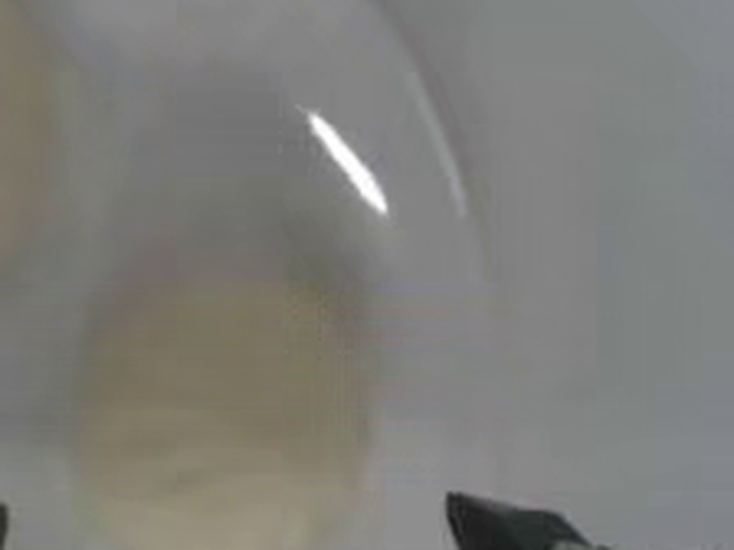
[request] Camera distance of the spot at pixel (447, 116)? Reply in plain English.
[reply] Roughly 0.33 metres.
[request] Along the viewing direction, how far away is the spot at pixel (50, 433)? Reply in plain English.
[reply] Somewhere near 0.27 metres.
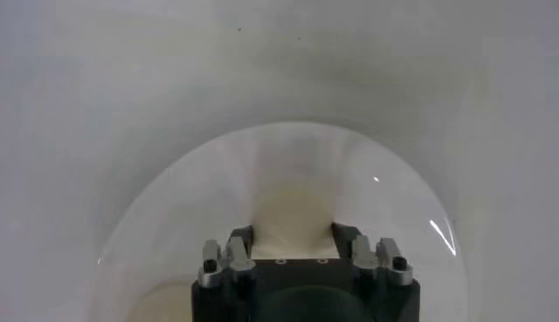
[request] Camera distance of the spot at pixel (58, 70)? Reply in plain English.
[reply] Roughly 0.22 metres.
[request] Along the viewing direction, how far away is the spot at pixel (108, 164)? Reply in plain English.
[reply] Somewhere near 0.23 metres.
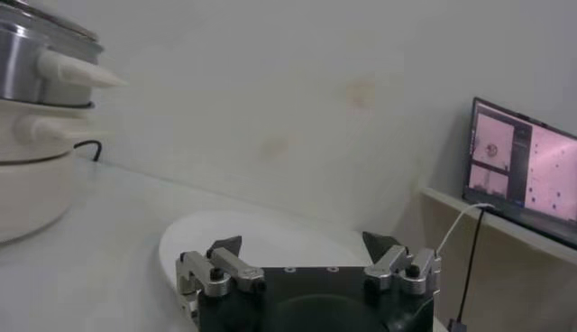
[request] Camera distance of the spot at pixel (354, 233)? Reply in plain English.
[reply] Roughly 0.73 metres.
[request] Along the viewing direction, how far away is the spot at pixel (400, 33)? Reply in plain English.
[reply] Somewhere near 0.70 metres.
